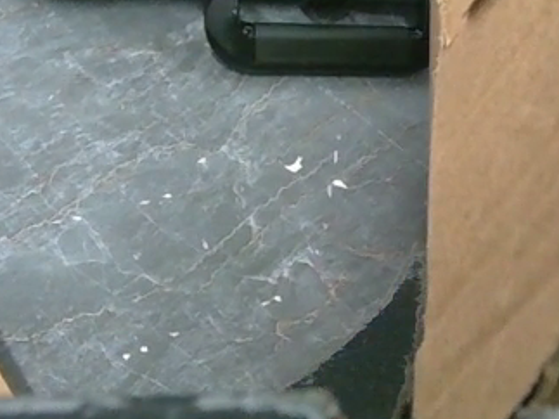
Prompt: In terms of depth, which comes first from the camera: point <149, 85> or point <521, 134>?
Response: point <521, 134>

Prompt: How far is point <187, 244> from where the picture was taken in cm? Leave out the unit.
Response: 37.2

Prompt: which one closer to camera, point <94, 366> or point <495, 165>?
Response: point <495, 165>

